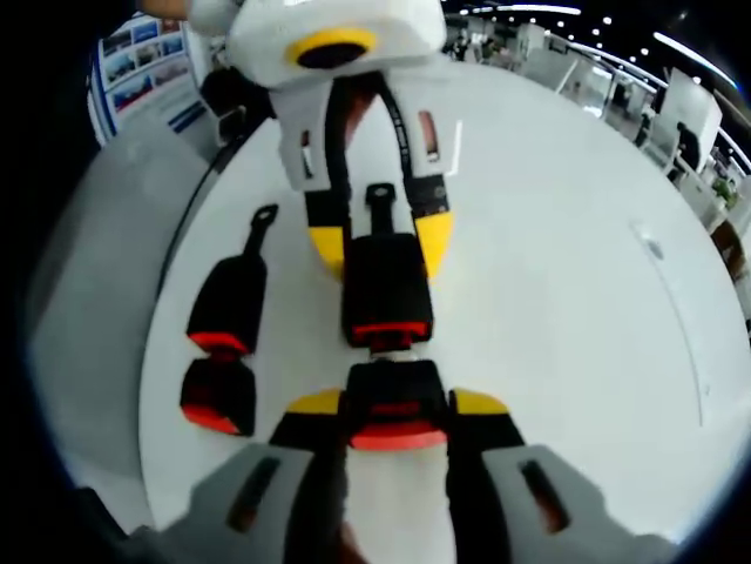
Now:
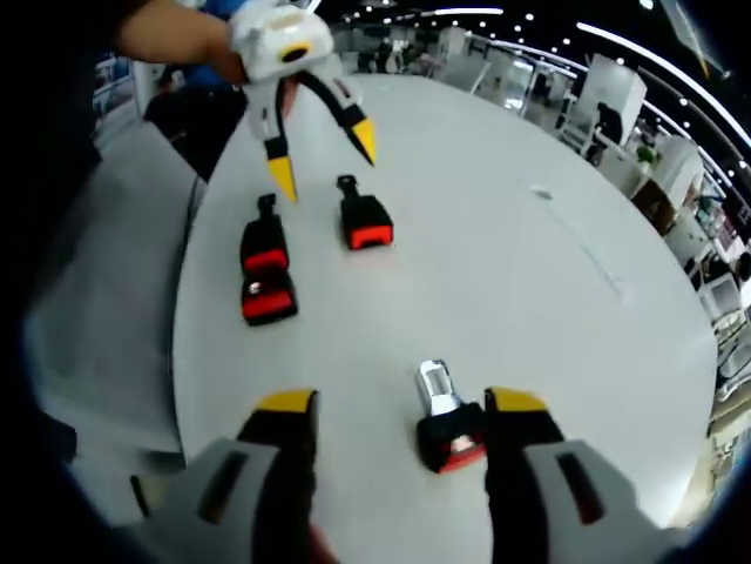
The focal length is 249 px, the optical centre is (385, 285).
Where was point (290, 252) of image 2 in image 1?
[264, 317]
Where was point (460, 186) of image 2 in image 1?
[554, 223]
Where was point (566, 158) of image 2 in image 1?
[660, 189]
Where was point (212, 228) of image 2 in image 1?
[200, 246]
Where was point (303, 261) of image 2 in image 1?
[278, 338]
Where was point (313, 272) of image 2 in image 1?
[288, 362]
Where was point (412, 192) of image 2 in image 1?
[481, 225]
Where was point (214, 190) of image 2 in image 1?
[222, 188]
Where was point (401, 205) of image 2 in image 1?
[460, 250]
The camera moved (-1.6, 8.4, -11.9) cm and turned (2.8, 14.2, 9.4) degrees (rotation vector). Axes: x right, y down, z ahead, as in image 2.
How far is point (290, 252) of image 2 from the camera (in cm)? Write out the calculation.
Same point in image 1: (264, 317)
Lens distortion: too large to triangulate
Depth ≈ 26.1 cm
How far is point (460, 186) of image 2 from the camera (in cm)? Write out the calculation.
Same point in image 1: (554, 223)
Lens distortion: too large to triangulate
Depth ≈ 36.7 cm
